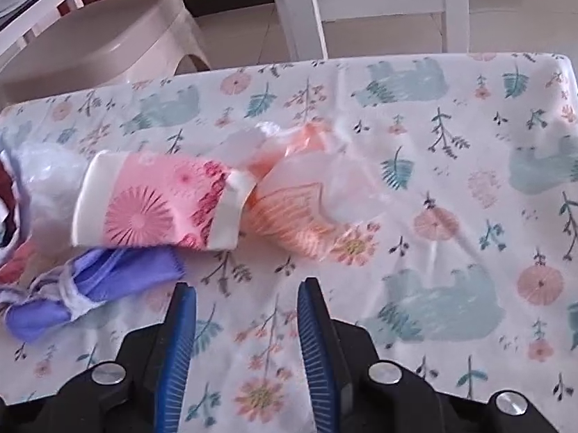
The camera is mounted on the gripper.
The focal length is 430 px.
In the photo, is the purple wrapper at (98, 284) right or left of the orange bag at (305, 203)?
left
Is the width of the pink wrapper at (160, 207) over 2.3 centimetres?
yes
Image-space vertical direction of the purple wrapper at (98, 284) relative to the pink wrapper at (160, 207): up or down?
down
In the frame, is the pink wrapper at (160, 207) to the right or to the left of the orange bag at (305, 203)?
left
Does the orange bag at (305, 203) need to move down or up in the image so that it reaches the purple wrapper at (98, 284)?
down
